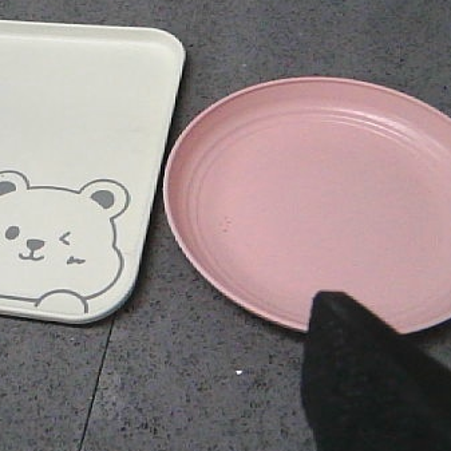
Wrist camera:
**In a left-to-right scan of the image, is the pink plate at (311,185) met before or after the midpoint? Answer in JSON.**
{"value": "after"}

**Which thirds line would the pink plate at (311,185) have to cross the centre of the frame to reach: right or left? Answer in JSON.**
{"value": "left"}

